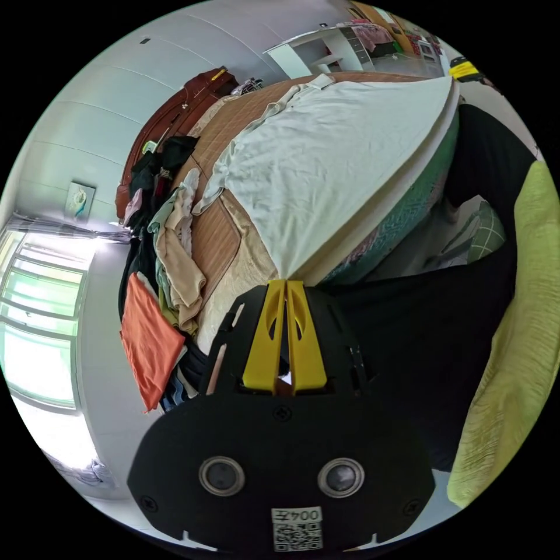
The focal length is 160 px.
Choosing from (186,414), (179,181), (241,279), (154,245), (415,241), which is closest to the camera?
(186,414)

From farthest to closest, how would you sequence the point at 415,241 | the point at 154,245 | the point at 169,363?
the point at 415,241
the point at 154,245
the point at 169,363

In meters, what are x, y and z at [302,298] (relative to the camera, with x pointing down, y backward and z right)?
(0.008, -0.104, 0.013)

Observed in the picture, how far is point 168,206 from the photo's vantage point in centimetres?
55.3

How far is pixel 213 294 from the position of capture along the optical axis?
1.370ft

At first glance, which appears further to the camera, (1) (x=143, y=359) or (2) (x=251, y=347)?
(1) (x=143, y=359)

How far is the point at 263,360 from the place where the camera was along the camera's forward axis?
68 millimetres

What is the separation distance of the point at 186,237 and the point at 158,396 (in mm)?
606

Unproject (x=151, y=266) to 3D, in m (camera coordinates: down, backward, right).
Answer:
(-0.074, -0.509, -0.493)

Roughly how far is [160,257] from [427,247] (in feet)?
3.751

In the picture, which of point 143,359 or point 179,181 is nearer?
point 143,359

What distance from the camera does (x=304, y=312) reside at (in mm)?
94

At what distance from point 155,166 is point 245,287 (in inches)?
69.63

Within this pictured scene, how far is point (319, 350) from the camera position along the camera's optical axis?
0.240 ft

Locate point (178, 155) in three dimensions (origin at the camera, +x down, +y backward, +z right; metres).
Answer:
(-1.203, -1.056, -0.954)

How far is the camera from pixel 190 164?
0.932m

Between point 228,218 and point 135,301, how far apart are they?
478 mm

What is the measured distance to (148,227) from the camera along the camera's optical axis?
491 millimetres

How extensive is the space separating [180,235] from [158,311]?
326 millimetres

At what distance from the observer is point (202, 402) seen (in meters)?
0.047

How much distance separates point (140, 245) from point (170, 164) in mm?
1188

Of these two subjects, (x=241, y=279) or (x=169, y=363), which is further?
(x=169, y=363)

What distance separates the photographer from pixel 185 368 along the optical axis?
1.353 feet
